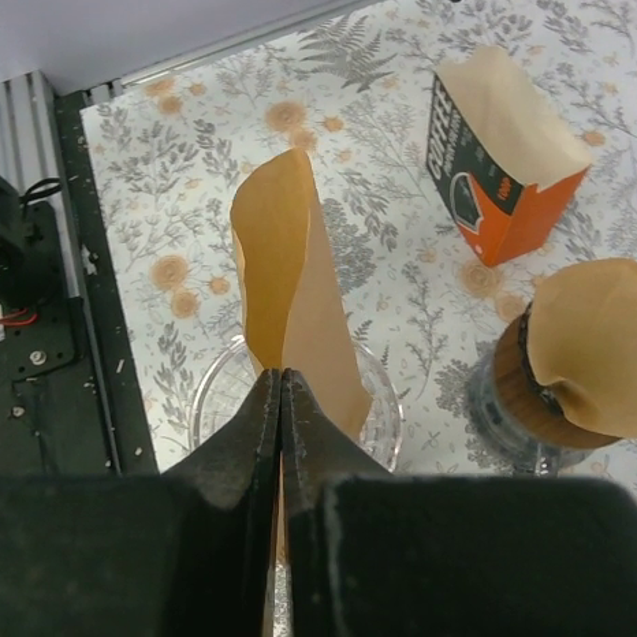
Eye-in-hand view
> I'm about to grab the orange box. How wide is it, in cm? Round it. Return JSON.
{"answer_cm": 16}
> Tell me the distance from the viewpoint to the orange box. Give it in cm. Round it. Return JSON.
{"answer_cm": 41}
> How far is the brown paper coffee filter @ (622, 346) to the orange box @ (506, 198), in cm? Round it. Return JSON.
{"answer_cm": 14}
